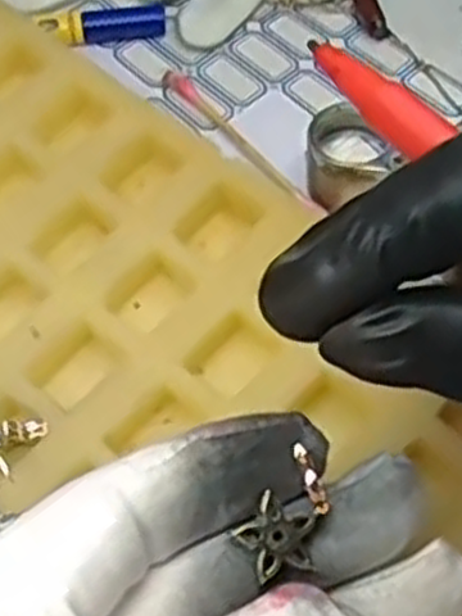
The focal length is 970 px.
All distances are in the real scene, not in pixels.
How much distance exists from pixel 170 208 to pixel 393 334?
3.96 inches

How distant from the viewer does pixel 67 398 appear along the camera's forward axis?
22.5cm

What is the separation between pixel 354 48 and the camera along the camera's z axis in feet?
0.992

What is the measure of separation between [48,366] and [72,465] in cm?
2.7

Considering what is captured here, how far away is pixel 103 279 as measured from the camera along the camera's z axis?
0.233 meters

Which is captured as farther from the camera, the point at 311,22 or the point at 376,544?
the point at 311,22

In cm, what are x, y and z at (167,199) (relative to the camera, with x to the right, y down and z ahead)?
(-1.6, -2.7, 24.4)

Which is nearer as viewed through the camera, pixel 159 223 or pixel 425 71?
pixel 159 223

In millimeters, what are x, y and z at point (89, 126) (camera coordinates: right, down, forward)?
(-38, -48, 258)

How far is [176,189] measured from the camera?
0.246 meters

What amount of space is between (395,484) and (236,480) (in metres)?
0.030

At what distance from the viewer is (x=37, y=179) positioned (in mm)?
252

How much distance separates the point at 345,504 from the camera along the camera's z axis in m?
0.169

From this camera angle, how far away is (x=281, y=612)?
15.6 cm

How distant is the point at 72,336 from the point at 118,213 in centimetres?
3.6

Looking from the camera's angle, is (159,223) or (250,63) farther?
(250,63)

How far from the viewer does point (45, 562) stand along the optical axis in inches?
5.68

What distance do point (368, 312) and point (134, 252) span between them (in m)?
0.094

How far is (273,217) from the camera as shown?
23.8cm

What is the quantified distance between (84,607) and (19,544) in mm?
14

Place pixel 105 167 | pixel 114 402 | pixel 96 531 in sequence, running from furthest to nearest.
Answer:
pixel 105 167 → pixel 114 402 → pixel 96 531

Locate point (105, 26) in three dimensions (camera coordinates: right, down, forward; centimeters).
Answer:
(-3.9, -8.7, 30.1)

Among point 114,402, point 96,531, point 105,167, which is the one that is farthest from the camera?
point 105,167
